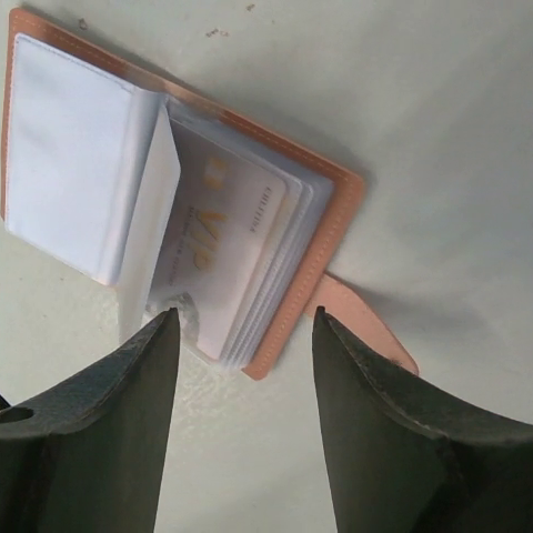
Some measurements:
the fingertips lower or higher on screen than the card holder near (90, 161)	Lower
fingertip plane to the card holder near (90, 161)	77mm
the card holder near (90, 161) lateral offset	Left: 64mm
